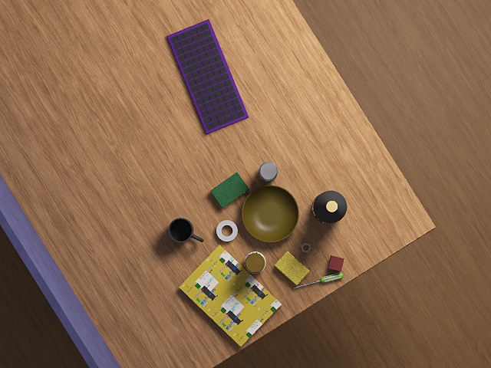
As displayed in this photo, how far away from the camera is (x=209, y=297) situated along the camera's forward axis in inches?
198.70

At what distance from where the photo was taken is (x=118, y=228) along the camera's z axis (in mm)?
5077

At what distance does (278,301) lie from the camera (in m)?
5.05

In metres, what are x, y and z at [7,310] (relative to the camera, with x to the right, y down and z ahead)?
(-0.797, 0.422, 6.005)

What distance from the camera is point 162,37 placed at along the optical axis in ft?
16.70

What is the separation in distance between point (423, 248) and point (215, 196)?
118.6 cm

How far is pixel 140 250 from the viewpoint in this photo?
16.650ft

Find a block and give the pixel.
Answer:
(335, 263)

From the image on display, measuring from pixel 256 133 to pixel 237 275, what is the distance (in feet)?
1.33

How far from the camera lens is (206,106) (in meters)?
5.07

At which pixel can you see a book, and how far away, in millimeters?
(230, 295), 5047 millimeters

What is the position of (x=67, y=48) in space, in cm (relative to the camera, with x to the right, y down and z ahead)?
(-50.4, -38.4, 509.1)

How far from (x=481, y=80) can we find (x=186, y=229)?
4.689 feet

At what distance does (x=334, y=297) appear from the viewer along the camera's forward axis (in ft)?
19.69

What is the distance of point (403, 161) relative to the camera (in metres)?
6.01

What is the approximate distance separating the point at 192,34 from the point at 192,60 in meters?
0.07
